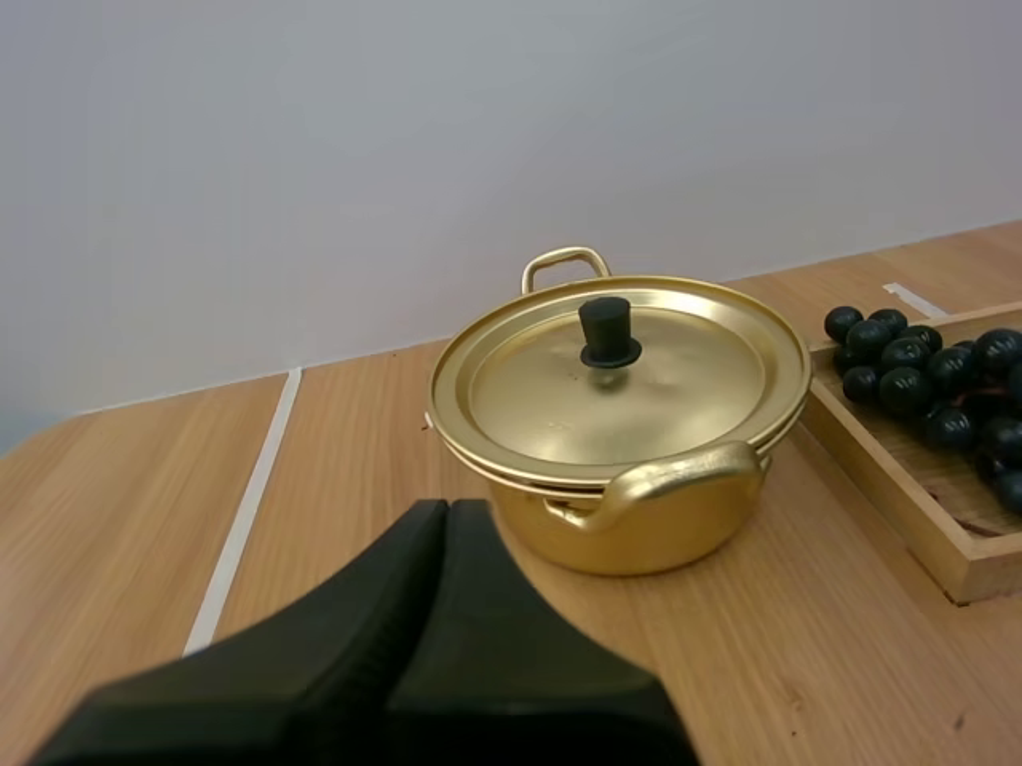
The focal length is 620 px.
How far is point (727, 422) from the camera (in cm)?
24.2
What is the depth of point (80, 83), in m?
0.376
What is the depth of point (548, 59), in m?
0.401
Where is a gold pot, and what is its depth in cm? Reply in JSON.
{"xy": [618, 406], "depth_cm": 25.4}
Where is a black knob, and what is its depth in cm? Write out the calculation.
Location: (612, 347)
Edges: (607, 297), (612, 367)
Apparent size = √((612 − 607)² + (367 − 297)²) = 70 px
True size ≈ 3.1 cm
Distance from the camera = focal length × true size / apparent size = 620 × 3.1 / 70 = 27.5 cm
